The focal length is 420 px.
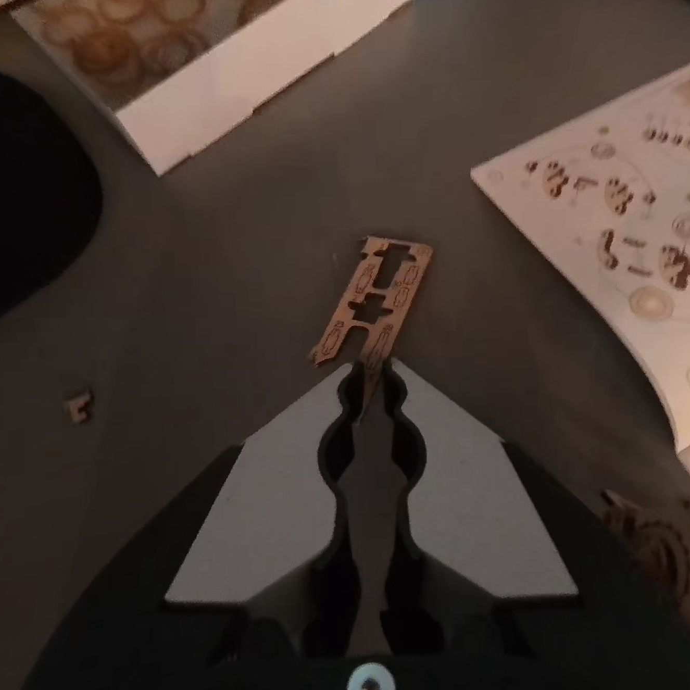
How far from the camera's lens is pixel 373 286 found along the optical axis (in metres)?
0.185

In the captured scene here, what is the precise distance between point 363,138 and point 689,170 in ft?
0.477

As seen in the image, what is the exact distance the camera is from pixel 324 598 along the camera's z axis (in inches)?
2.70

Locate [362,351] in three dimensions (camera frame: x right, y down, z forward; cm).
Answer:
(0.8, 0.4, 17.2)

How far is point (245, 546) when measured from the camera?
0.229 feet

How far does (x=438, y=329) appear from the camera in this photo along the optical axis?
0.176 meters

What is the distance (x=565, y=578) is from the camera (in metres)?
0.060

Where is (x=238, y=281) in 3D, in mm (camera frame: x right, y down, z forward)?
(-46, -26, 196)

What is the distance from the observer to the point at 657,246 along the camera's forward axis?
0.164 metres

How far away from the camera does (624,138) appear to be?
0.642ft

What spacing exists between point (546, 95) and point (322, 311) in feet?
0.509

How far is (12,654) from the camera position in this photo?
0.483ft

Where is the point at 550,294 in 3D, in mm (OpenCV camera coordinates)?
(88, -20, 176)

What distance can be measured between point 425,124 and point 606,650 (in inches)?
8.77

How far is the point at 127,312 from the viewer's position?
196 millimetres
